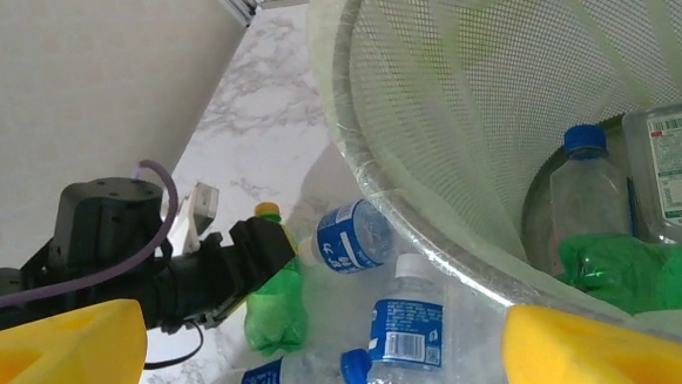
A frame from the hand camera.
Query: For alignment with the blue-capped bottle at pixel (586, 197), what lateral step should the arm take?
Result: Looks like 19.7 centimeters to the right.
Query: Report the distance the blue-capped bottle at pixel (586, 197) lies ahead of the fingertips along the gripper's heading.
Result: 23.2 centimeters more.
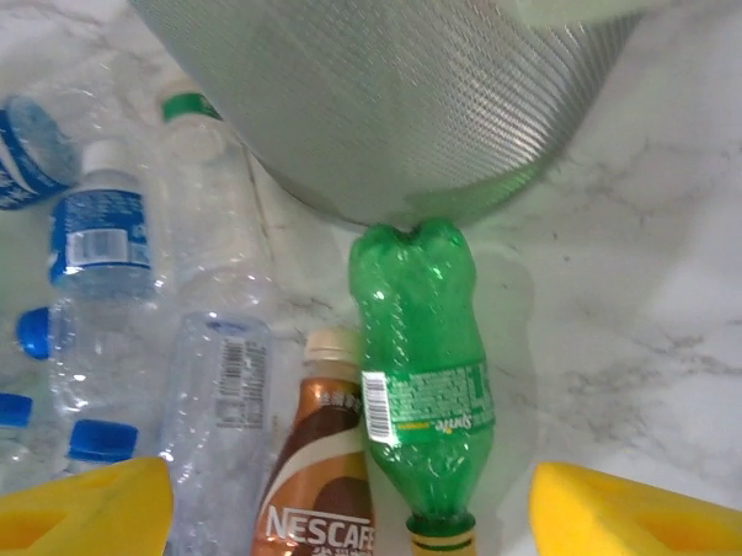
Query: For alignment with the green bottle at pixel (422, 357), what lateral step should the arm take?
Result: Looks like 3.1 centimeters to the right.
Query: Report the distance the green bottle at pixel (422, 357) lies ahead of the fingertips along the gripper's heading.
Result: 11.2 centimeters more.
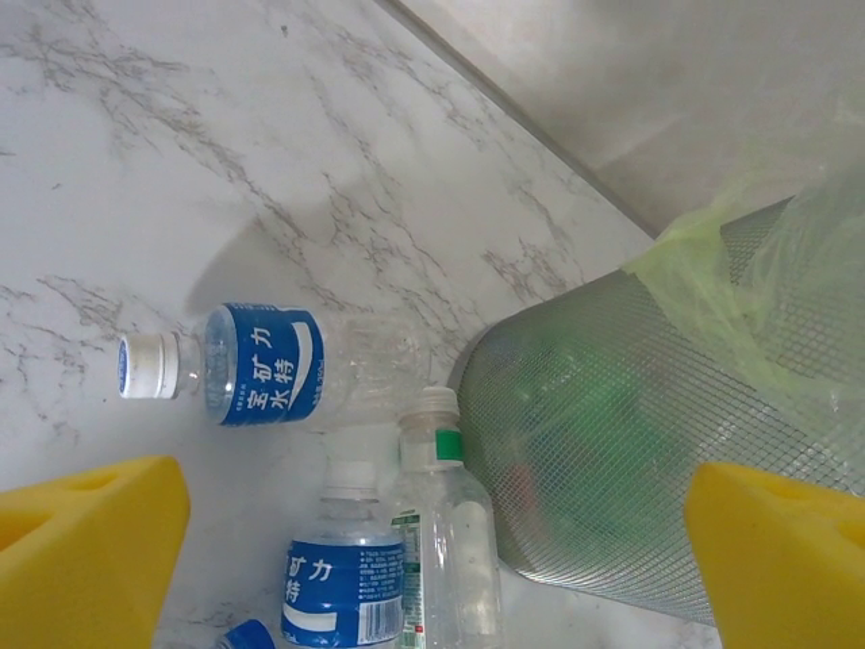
Query: For alignment with the bin at pixel (649, 448), what lateral step should the arm take?
Result: Looks like 10.1 centimeters to the right.
Query: Report the distance the bin at pixel (649, 448) lies ahead of the fingertips along the gripper's heading.
Result: 12.2 centimeters more.
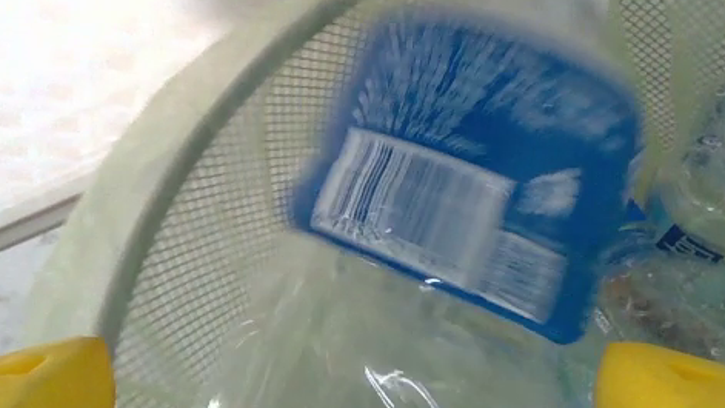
Query: For alignment with the bin at pixel (167, 173), what lateral step should the arm take?
Result: Looks like 5.8 centimeters to the left.
Query: Report the distance the bin at pixel (167, 173) lies ahead of the fingertips along the gripper's heading.
Result: 9.6 centimeters more.
